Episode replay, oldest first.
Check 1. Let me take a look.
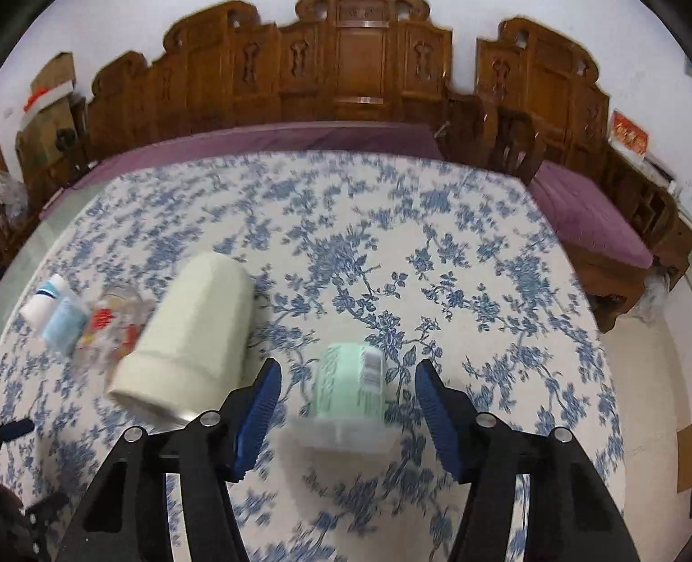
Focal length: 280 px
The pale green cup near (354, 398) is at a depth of 15 centimetres.
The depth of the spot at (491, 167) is 51 centimetres.
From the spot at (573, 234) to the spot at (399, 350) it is 64 centimetres.
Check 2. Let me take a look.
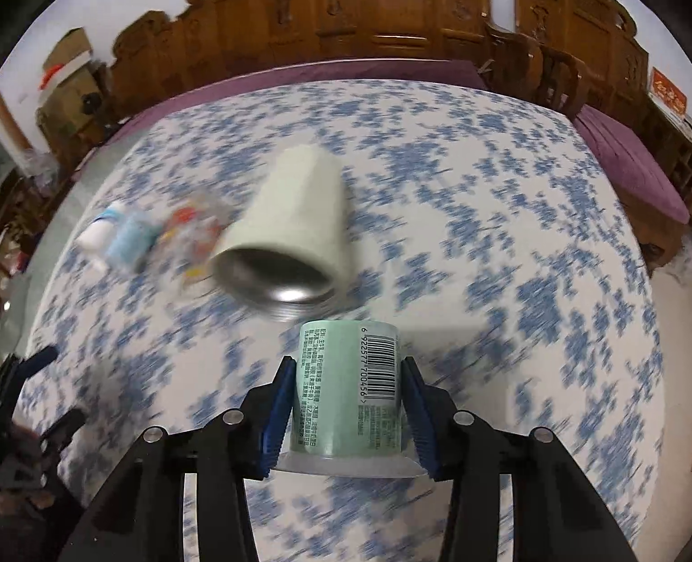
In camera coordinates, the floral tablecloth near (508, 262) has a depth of 22 centimetres.
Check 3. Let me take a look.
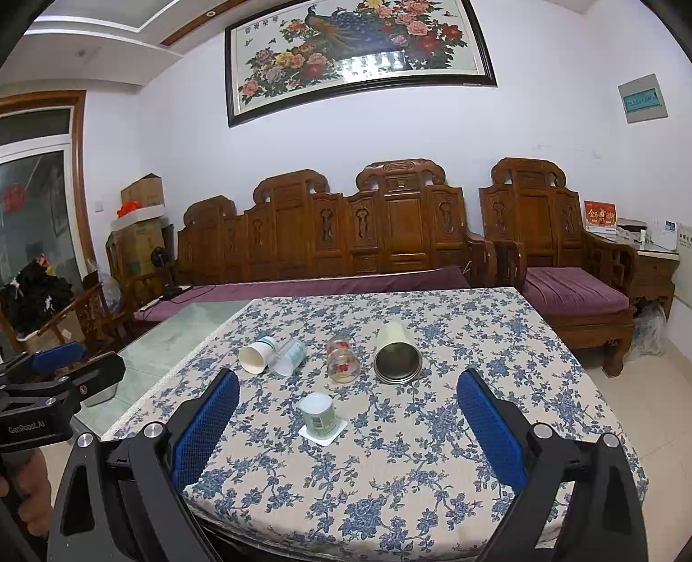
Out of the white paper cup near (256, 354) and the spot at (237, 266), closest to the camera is the white paper cup near (256, 354).
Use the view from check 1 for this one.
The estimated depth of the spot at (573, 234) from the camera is 52 centimetres.
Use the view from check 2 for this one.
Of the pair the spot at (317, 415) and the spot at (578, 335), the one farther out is the spot at (578, 335).
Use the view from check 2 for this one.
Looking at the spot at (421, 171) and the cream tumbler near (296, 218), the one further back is the spot at (421, 171).
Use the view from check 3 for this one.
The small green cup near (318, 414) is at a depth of 37 centimetres.
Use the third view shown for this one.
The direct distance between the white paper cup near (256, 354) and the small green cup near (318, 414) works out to 26 centimetres.
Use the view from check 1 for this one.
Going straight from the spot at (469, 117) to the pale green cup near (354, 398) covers 67 centimetres.
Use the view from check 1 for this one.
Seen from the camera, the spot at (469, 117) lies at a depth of 54 centimetres.
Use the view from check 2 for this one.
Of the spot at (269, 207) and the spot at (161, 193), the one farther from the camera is the spot at (161, 193).
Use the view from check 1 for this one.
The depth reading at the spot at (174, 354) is 13 centimetres.
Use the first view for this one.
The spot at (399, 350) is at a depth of 22 centimetres.
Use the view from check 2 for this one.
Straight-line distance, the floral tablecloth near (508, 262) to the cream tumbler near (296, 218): 18 centimetres.
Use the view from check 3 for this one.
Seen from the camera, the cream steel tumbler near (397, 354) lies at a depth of 51 centimetres.
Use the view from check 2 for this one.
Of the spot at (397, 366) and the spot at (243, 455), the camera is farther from the spot at (397, 366).
